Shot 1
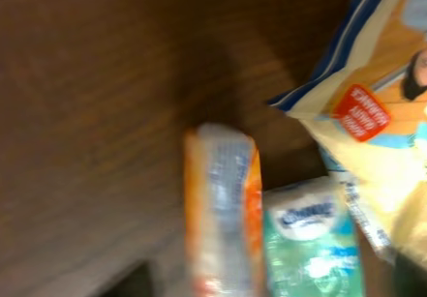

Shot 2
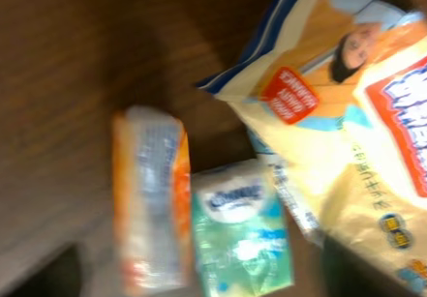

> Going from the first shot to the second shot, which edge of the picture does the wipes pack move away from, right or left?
right
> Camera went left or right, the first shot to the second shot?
right
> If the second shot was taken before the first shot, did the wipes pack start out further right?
no
